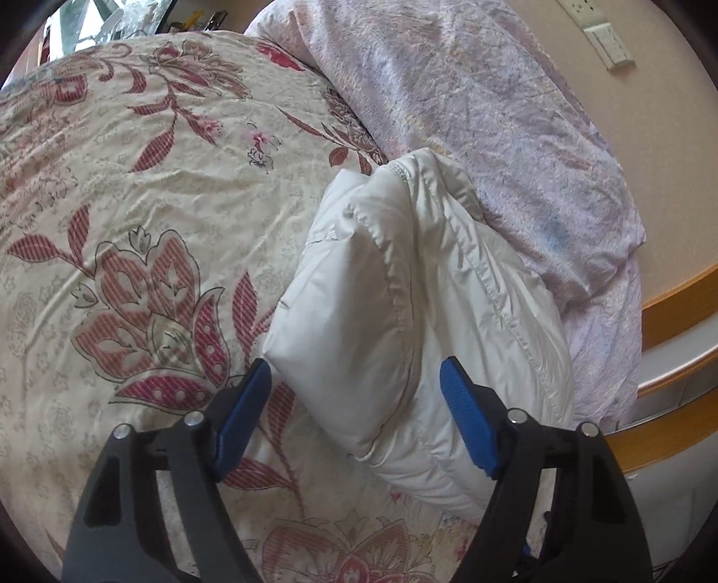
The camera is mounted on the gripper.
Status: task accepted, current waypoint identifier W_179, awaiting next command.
Is the gap between the camera and the spot at pixel <174, 238> smaller than 18 cm? Write 1 for yes and 0 for no.
Answer: 1
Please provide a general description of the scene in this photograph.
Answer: A white, quilted, padded item lies in a bundle on a surface covered with floral-patterned fabric. A pale purple cloth is heaped beside it, near a beige wall with white electrical fittings. Two dark gripper fingers with blue pads extend into view from the bottom of the image.
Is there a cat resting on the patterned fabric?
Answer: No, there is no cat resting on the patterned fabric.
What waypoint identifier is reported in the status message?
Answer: The reported waypoint identifier is W_179.
Is the lilac duvet at pixel <494, 135> or the spot at pixel <150, 137> the nearer one?
Answer: spot at pixel <150, 137>
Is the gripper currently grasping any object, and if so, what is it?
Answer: The gripper's jaws are open and do not appear to be grasping anything.
